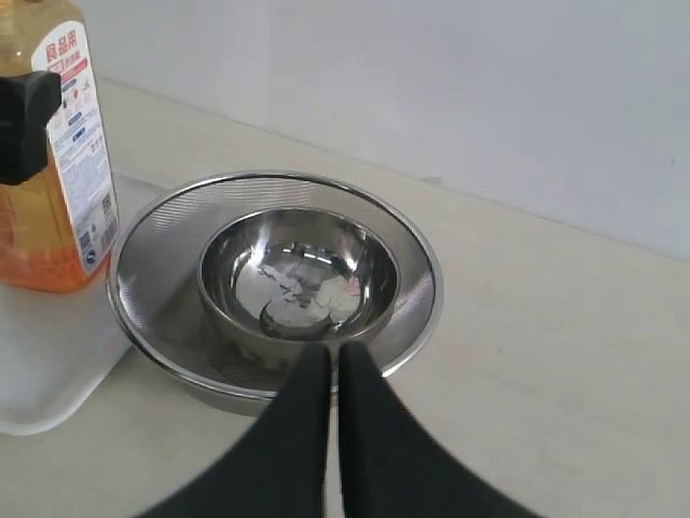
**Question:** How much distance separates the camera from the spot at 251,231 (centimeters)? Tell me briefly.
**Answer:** Measured from the camera, the spot at 251,231 is 42.8 cm away.

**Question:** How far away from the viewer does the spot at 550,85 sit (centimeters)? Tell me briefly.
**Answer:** From the lens, the spot at 550,85 is about 50.4 cm away.

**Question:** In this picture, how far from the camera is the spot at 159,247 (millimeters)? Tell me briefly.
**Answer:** In camera coordinates, the spot at 159,247 has a depth of 397 mm.

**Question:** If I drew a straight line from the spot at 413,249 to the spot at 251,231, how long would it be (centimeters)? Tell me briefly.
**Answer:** As the crow flies, the spot at 413,249 to the spot at 251,231 is 13.0 cm.

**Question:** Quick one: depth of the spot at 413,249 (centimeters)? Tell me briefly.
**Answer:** The distance between the lens and the spot at 413,249 is 41.7 cm.

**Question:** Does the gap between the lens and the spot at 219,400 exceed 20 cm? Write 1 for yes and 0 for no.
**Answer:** 1

